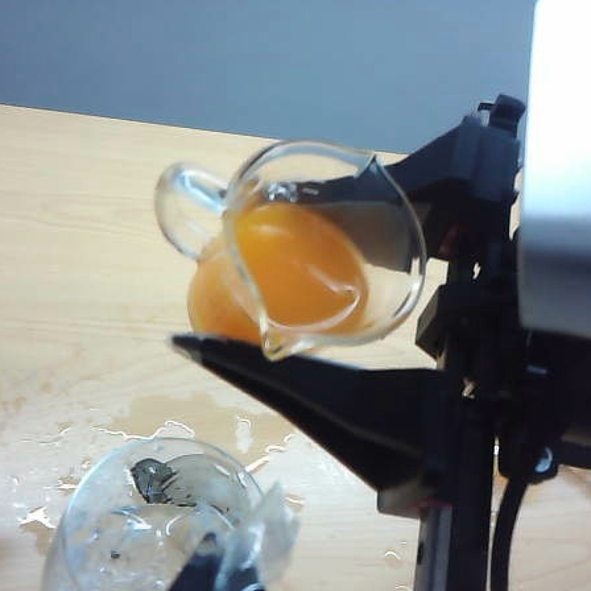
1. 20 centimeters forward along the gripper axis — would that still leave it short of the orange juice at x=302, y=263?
no
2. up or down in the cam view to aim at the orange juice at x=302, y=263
up
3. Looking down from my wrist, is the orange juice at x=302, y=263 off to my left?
no
